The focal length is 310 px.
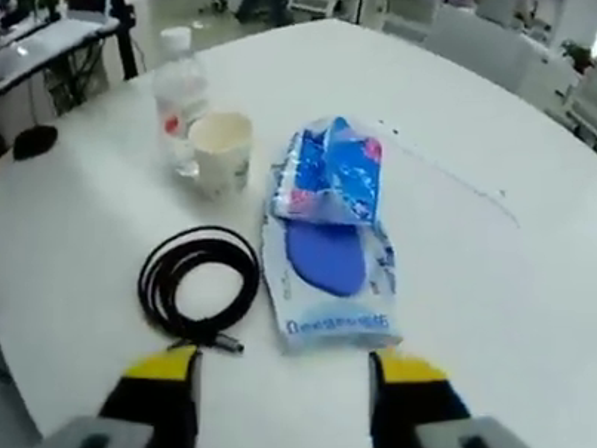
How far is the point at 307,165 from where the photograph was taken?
0.353 metres

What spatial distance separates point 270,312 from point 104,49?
2001 mm

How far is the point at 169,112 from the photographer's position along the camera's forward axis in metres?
0.289

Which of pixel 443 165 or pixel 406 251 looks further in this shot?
pixel 443 165

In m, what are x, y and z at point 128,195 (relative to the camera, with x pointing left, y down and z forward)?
(0.208, -0.035, 0.337)

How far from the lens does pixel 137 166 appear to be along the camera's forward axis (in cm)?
37.1

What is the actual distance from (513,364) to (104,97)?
773 mm

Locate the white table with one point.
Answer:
[565,346]

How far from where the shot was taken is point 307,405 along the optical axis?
217 millimetres

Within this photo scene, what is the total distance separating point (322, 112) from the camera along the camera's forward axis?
1.598 ft

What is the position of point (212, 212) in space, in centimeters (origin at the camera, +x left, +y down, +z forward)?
(9.4, -1.2, 33.2)

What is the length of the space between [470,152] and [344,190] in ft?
0.989

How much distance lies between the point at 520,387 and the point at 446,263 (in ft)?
0.551

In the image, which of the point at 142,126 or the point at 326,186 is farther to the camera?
the point at 142,126

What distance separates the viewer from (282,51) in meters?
0.665

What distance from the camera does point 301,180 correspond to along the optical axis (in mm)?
340

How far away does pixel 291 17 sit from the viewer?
2934mm

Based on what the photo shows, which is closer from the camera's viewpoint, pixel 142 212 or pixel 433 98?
pixel 142 212
